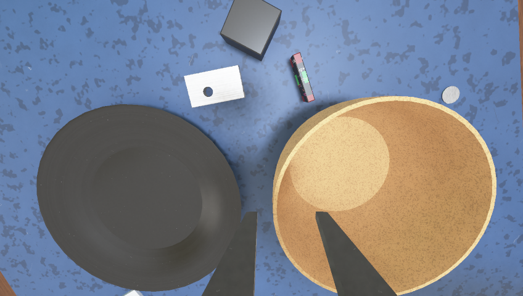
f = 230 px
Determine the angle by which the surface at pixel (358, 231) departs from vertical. 17°
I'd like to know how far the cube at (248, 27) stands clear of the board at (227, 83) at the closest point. 1.6 centimetres
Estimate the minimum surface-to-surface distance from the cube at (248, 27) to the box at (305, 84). 2.8 centimetres
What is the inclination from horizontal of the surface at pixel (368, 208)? 66°
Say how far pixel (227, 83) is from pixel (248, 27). 6.4 centimetres
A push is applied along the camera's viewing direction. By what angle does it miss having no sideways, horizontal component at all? 14°
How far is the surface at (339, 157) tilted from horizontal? 0°
